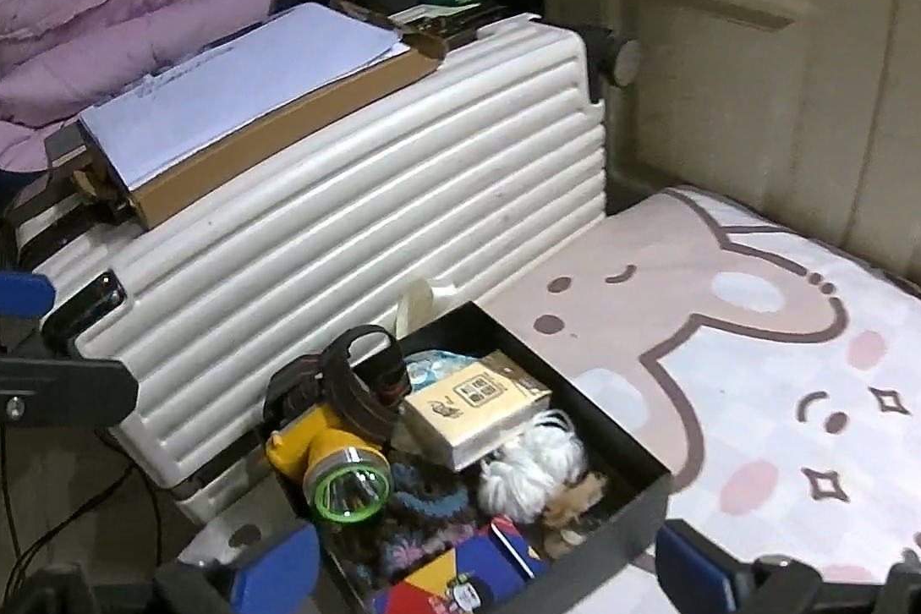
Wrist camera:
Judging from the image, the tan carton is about 3 inches long.
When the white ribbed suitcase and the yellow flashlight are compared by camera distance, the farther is the white ribbed suitcase.
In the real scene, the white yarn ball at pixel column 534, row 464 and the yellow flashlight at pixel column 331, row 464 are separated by 5 inches, point to point.
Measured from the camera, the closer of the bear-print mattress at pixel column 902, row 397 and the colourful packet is the colourful packet.
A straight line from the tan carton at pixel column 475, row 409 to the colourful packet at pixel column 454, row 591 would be 4 inches long.
